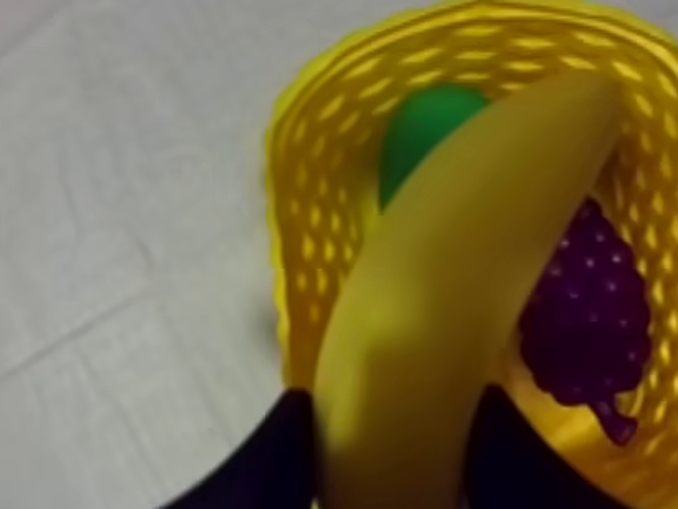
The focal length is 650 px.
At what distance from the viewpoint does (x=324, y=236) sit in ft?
0.894

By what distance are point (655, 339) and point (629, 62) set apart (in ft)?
0.426

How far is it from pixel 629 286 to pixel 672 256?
0.024 metres

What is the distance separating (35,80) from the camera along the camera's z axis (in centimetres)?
38.4

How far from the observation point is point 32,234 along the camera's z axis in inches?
14.73

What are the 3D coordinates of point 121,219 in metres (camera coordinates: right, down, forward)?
(-0.127, -0.020, 0.363)

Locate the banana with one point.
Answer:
[446,266]

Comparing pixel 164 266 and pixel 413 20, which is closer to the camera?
pixel 413 20

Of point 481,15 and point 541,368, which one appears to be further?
point 541,368

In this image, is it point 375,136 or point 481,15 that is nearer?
point 481,15

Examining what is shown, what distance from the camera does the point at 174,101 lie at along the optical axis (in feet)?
1.189

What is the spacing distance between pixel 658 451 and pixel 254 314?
0.704ft

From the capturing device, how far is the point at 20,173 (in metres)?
0.380

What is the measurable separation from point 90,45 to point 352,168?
0.682ft

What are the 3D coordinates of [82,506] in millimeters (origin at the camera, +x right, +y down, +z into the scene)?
(-163, 153, 355)

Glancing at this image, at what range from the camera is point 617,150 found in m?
0.297

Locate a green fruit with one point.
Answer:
[425, 125]

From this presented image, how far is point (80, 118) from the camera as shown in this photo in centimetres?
37.4

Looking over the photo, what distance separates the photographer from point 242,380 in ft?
1.122
